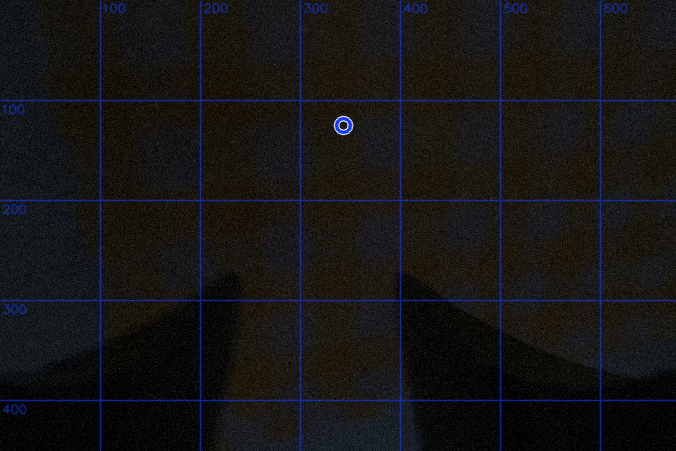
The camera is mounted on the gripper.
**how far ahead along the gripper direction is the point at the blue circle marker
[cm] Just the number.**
8.7

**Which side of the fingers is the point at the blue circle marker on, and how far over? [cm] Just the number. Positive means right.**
1.1

